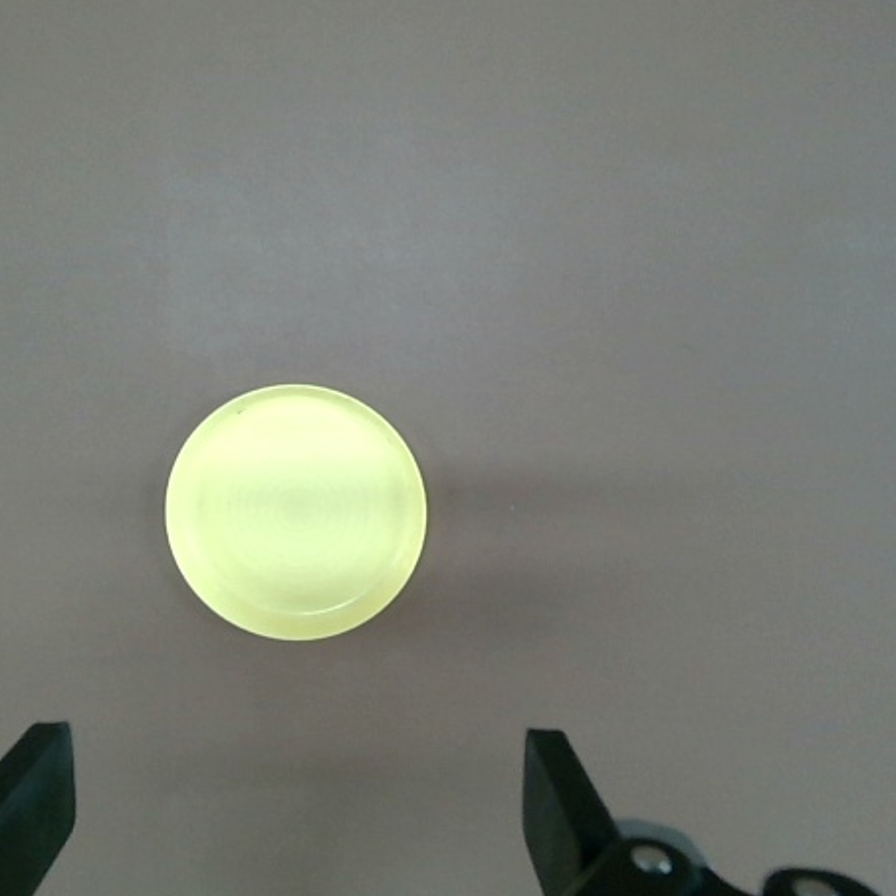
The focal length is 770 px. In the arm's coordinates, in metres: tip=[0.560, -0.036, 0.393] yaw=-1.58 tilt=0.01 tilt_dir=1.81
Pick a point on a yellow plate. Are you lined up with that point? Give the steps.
Yellow plate: at (296, 492)
Spot straight below the gripper: (341, 483)
Offset right in the image ~ -0.033 m
Offset up in the image ~ -0.006 m
Image right, in the arm's axes = (cos(yaw), sin(yaw)) = (cos(-1.58), sin(-1.58)) = (-0.009, -1.000)
Image up, in the arm's axes = (-sin(yaw), cos(yaw)) = (1.000, -0.009)
Move = offset right * image right + offset up * image up = -0.033 * (-0.009, -1.000) + (-0.006) * (1.000, -0.009) = (-0.006, 0.033) m
Goal = tip + move = (0.560, -0.036) + (-0.006, 0.033) = (0.554, -0.003) m
Distance to move = sqrt((-0.006)**2 + 0.033**2) = 0.034 m
Lined up (within 0.02 m)? 0.034 >= 0.02, so no
